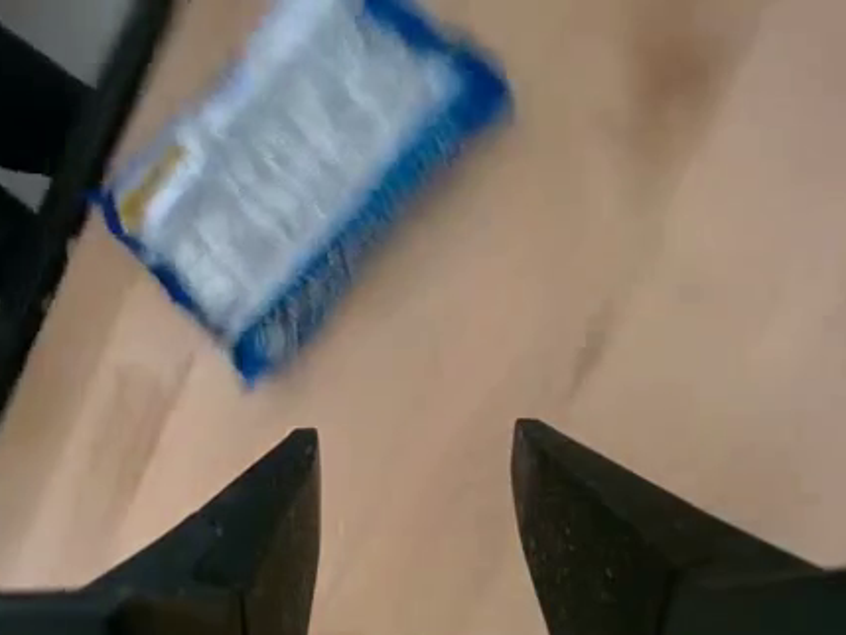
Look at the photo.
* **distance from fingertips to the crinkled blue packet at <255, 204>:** 149 millimetres
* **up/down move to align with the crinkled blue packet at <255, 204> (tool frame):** 26 millimetres up
